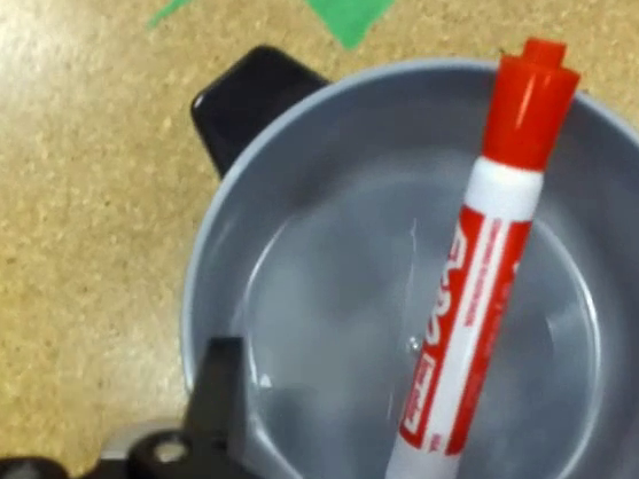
The red-capped marker near (482, 274): less than 40 cm from camera?
Answer: Yes
Say how far the spot at (82, 211) is from the red-capped marker near (482, 274). Roughly is fine.
Answer: About 12 cm
Can you tell me which is farther away, the spot at (483, 297) or the spot at (82, 211)?
Answer: The spot at (82, 211)
So how far away from us is the spot at (90, 258) in this picture? Roughly is fine.
Answer: About 25 cm
The spot at (239, 37) or the spot at (213, 288): which one is farther away from the camera?
Answer: The spot at (239, 37)
